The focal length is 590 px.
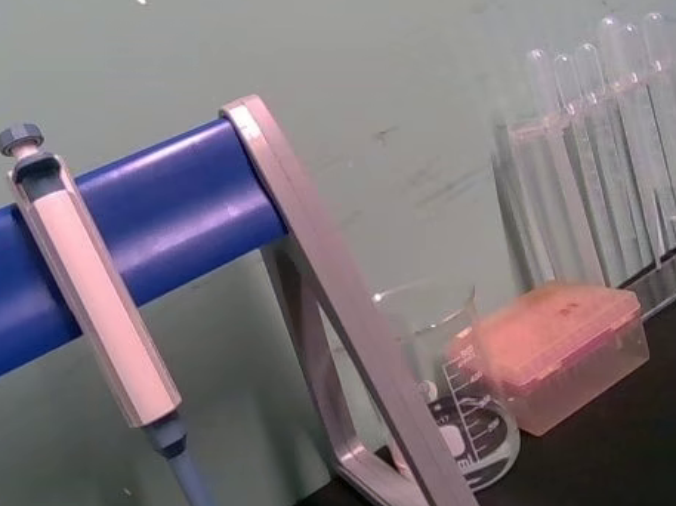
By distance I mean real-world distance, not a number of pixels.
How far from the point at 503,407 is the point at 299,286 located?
16.0 cm

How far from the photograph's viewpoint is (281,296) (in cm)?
38.6

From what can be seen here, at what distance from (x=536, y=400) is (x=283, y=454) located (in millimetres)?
195

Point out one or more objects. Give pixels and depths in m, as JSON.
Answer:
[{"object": "pink box", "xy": [559, 354], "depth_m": 0.426}]

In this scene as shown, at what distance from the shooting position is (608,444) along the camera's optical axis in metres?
0.39

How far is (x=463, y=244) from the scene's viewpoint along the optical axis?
0.53 m

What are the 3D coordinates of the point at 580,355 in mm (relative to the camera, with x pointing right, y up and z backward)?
(174, -74, -431)

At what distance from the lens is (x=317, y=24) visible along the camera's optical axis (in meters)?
0.45

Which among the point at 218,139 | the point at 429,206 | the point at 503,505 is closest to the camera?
the point at 218,139

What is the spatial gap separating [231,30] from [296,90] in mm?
65

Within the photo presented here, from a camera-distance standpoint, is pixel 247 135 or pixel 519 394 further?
pixel 519 394

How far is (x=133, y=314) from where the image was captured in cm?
23.6

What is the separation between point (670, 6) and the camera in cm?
62.5

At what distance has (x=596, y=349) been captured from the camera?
0.44 m

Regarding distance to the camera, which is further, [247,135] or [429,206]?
[429,206]

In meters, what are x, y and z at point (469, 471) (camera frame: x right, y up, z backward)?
(0.086, -0.143, -0.384)

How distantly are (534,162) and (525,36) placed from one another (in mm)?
116

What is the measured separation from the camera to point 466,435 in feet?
1.26
